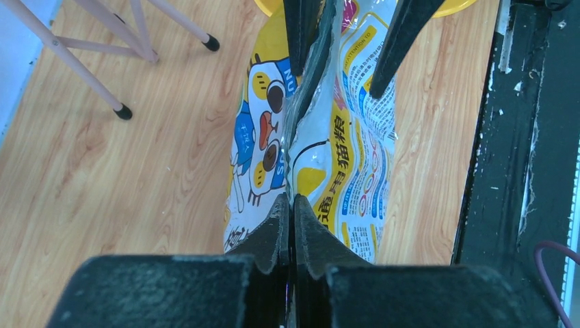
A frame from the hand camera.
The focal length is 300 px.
**How far away does pixel (352, 27) sit from the point where this was shot?
a) 0.46 m
b) 0.31 m
c) 0.21 m
d) 0.14 m**
c

**How far away does pixel (187, 278) sit from the point where this was shot?
a) 0.06 m
b) 0.03 m
c) 0.10 m**
b

**How far away does pixel (535, 98) sit from the point where this was shot?
a) 0.39 m
b) 0.23 m**
a

**How far away does pixel (70, 126) sit from the point where this was shot?
a) 0.05 m
b) 0.22 m
c) 0.10 m
d) 0.47 m**
d

